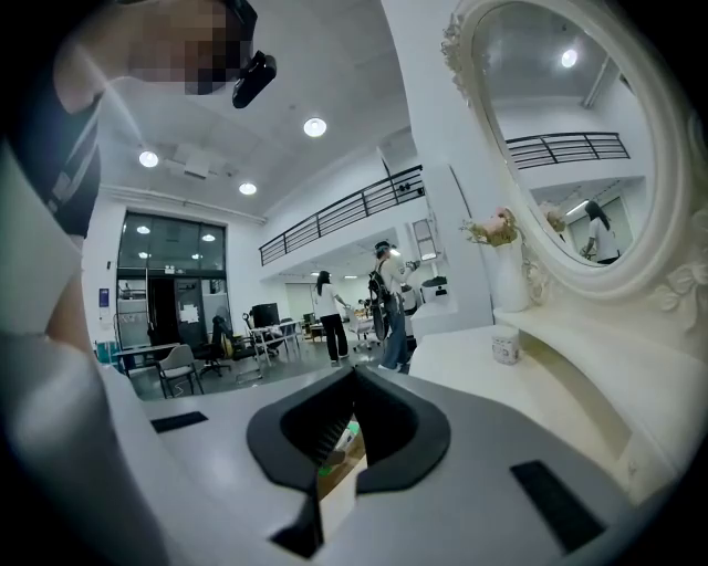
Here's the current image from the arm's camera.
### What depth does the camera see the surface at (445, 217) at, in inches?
Maybe 42.9in.

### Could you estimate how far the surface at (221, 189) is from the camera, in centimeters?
408.6cm, roughly.

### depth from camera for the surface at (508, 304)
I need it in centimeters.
Close to 38.7cm.

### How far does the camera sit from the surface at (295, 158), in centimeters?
Roughly 389.5cm.

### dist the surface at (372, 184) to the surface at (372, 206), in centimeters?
I get 61.1cm.

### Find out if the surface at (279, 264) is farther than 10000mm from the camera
no

